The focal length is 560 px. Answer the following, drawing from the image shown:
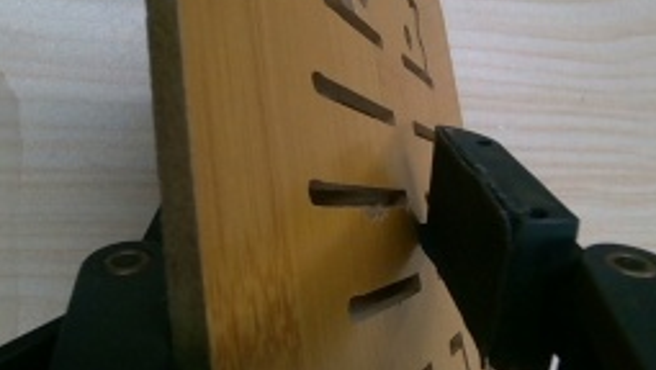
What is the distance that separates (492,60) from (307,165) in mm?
138

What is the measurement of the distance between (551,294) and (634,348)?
2.0 centimetres

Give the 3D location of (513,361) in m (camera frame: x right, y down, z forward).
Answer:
(0.027, 0.025, 0.084)

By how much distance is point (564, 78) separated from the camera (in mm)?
200

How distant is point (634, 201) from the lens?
0.660 feet

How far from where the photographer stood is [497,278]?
0.081 meters

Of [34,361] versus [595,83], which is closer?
[34,361]

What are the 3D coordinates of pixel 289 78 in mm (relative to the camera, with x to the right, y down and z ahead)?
(-5, -14, 71)

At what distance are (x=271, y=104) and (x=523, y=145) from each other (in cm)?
14.3

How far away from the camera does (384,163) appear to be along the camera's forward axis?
9.7 centimetres

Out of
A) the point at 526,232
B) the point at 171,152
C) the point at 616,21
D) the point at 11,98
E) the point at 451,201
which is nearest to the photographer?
the point at 171,152

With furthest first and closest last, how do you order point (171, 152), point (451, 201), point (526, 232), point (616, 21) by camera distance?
point (616, 21) > point (451, 201) > point (526, 232) > point (171, 152)

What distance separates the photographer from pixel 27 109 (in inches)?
5.47

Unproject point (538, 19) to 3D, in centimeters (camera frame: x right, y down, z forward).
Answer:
(7.5, -6.0, 20.0)

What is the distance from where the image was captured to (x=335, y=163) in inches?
3.15

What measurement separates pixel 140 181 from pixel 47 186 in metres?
0.023

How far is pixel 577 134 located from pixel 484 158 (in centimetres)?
12.1

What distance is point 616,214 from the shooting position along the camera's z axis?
0.648ft

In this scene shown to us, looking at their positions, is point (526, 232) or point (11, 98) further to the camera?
point (11, 98)

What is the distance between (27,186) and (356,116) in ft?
0.309

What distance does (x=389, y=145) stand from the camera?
0.332ft

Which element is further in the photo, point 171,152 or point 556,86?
point 556,86

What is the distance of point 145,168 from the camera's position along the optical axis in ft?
0.483
